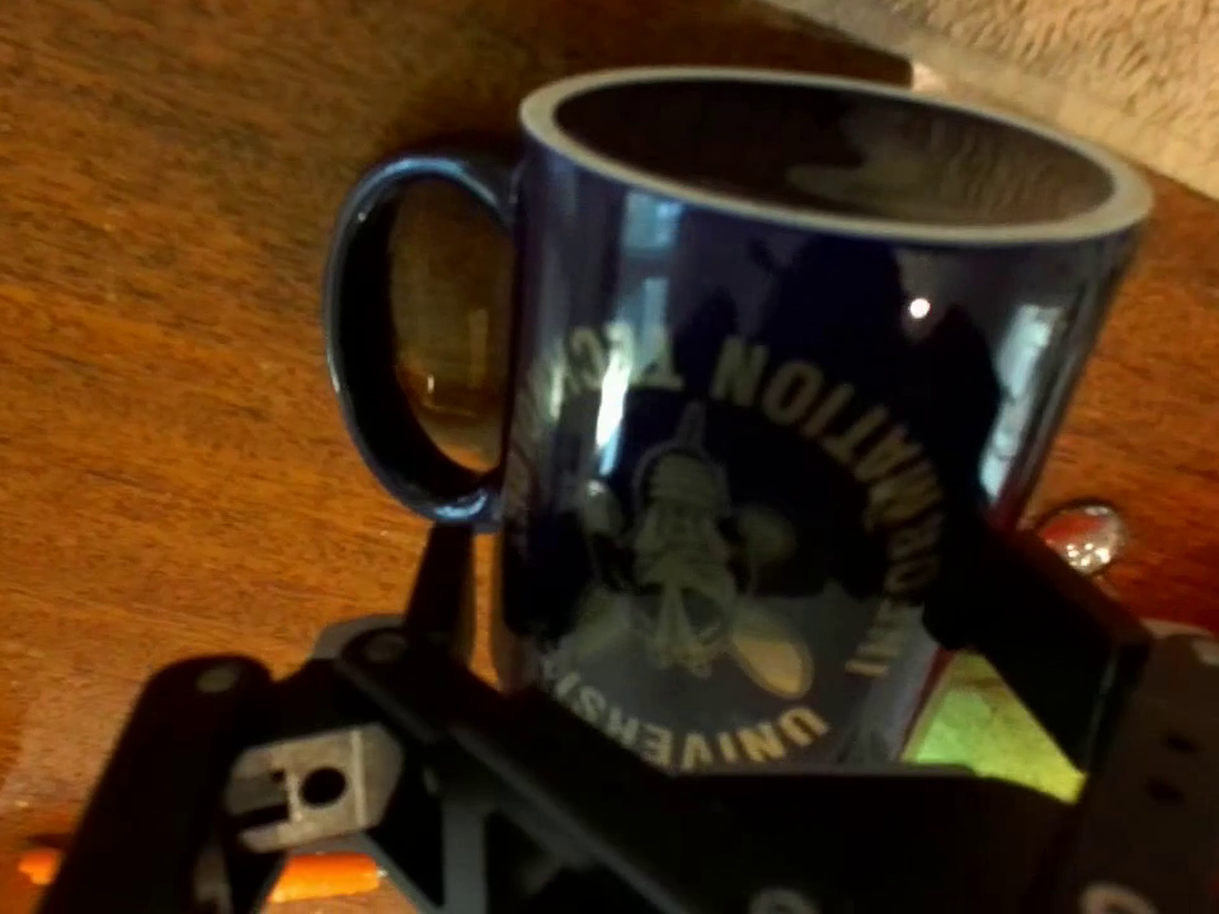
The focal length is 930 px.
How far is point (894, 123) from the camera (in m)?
0.142
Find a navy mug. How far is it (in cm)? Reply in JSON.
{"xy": [823, 251], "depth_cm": 9.6}
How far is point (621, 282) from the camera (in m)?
0.106
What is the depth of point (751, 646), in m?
0.126
